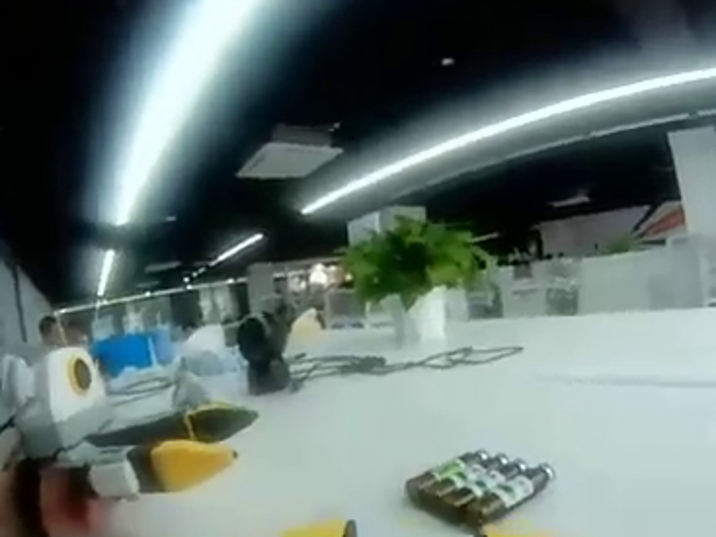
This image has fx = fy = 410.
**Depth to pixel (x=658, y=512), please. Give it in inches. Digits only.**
6.0

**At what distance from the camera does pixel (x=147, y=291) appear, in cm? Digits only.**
569.6

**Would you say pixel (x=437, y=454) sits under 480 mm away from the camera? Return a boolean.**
true

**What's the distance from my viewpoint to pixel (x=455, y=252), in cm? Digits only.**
95.3

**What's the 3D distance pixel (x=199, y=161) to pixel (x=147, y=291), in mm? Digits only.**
2529

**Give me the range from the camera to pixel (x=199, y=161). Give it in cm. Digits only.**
421.8

